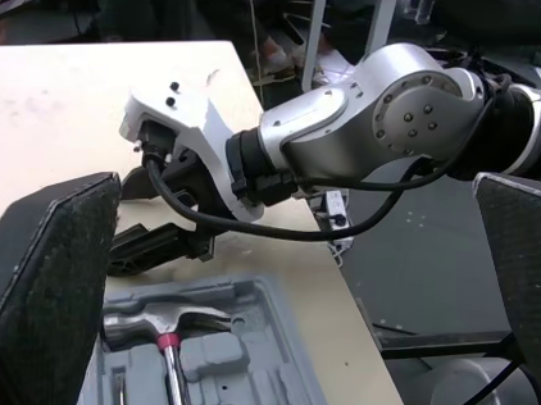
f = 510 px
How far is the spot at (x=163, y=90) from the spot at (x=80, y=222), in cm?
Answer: Around 24.3 centimetres.
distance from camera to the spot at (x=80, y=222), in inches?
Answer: Looks like 3.0 inches.
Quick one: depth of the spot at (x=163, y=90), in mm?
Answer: It's 307 millimetres away.
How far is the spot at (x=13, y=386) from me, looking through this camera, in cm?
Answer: That's 5.9 centimetres.
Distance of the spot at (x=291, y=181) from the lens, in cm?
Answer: 31.4 centimetres from the camera.
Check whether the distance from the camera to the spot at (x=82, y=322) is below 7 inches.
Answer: Yes.
